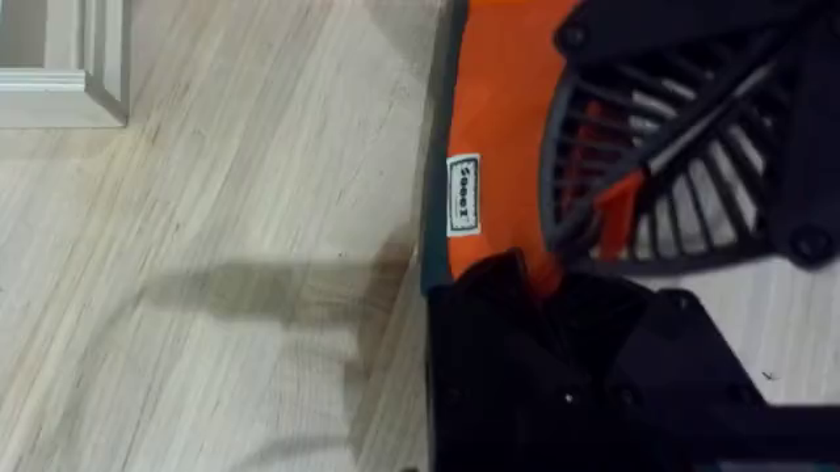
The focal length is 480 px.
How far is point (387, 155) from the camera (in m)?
0.27
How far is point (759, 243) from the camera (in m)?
0.12
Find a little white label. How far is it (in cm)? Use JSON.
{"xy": [462, 164], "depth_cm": 19.9}
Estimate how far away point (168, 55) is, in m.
0.26
